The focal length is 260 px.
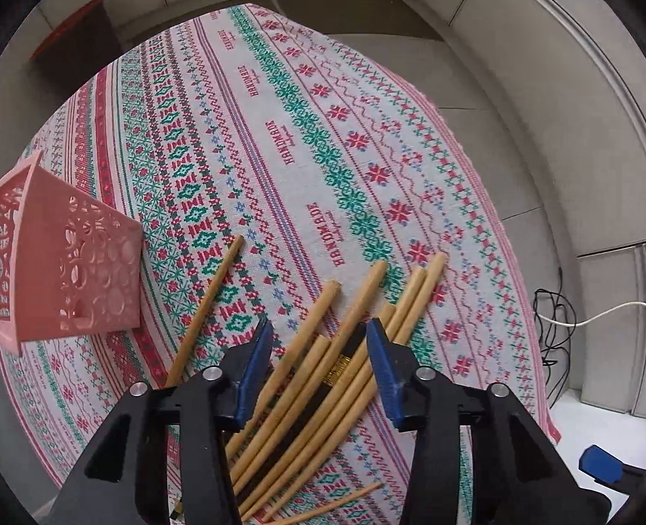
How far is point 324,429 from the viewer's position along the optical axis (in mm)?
131

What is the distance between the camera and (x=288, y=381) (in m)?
0.138

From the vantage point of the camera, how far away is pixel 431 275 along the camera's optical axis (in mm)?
150

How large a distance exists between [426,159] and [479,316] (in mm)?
118

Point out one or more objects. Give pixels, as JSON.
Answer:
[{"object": "pink perforated holder", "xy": [68, 255]}]

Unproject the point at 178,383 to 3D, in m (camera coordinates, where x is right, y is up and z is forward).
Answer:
(-0.091, -0.075, 0.130)

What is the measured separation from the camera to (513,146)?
0.498 meters

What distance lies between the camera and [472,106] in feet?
1.638

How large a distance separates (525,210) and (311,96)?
0.593m

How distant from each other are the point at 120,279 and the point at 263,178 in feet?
0.357

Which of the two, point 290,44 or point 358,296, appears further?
point 290,44

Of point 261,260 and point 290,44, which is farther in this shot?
point 290,44

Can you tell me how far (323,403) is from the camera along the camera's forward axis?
0.135m

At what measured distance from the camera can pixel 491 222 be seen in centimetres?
16.5

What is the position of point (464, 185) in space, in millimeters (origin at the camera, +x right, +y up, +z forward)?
(105, 57, 165)

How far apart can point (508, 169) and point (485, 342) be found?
55.7 centimetres

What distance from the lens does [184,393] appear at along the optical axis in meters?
0.063
